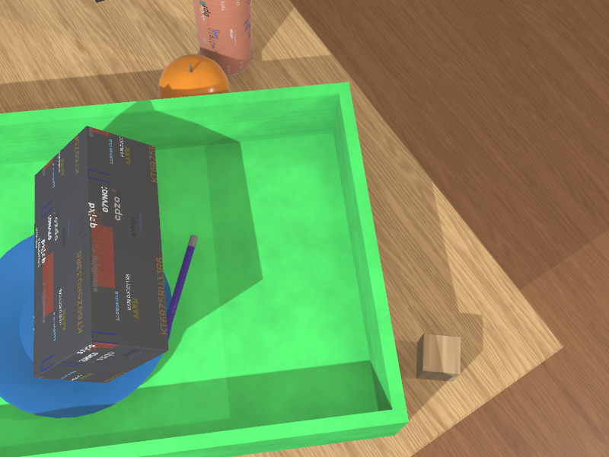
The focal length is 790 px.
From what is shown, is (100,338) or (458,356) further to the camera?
(458,356)

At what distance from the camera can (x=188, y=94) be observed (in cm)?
71.7

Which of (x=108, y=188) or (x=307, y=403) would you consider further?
(x=307, y=403)

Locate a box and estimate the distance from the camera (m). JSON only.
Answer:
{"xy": [97, 260], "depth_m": 0.576}

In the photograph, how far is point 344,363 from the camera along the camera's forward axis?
68.2 cm

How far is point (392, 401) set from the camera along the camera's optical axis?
600 mm

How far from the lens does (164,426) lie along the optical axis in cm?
65.7

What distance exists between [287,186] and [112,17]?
263 mm

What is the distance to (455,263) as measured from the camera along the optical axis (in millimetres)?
725

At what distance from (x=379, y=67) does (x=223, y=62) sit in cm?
99.5

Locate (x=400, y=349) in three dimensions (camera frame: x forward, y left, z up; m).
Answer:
(0.692, -0.084, -0.106)

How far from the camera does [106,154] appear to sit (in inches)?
24.45

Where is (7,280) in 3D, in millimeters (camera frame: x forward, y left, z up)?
(685, 257, -45)

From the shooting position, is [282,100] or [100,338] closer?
[100,338]

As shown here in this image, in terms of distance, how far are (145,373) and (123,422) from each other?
0.148 feet

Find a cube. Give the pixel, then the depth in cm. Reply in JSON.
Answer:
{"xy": [438, 357], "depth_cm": 65.8}

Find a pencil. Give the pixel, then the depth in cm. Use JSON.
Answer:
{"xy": [180, 281], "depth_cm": 67.9}

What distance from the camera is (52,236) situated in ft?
2.051

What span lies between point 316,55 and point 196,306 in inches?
11.34

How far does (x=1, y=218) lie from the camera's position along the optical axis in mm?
720
